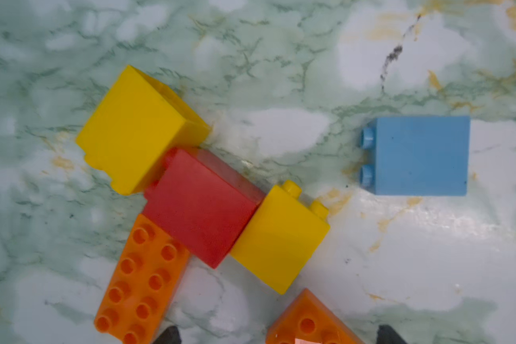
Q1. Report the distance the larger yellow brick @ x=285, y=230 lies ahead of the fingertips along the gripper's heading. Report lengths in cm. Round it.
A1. 4

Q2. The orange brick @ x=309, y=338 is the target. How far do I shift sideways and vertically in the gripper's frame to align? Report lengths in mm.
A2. right by 18, then down by 33

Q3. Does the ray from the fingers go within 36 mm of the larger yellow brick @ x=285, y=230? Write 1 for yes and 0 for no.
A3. 1

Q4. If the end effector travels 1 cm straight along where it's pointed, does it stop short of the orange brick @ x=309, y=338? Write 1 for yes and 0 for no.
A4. 1

